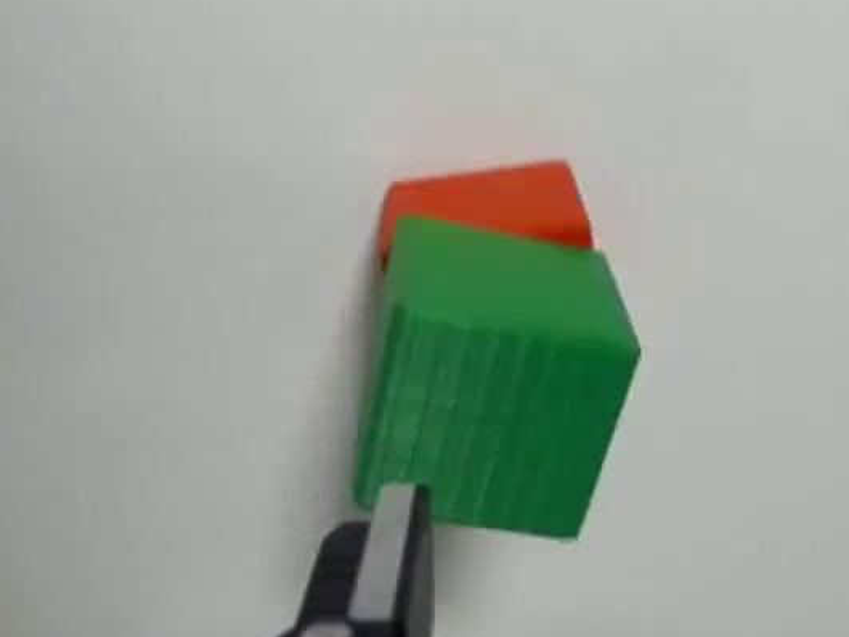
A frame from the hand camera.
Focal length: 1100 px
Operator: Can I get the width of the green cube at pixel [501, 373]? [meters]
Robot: 0.049 meters
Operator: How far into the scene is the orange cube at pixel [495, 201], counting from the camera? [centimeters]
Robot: 27.3 centimeters
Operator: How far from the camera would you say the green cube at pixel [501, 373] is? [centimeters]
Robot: 21.3 centimeters
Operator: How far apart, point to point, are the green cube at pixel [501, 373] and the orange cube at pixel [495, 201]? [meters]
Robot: 0.074 meters
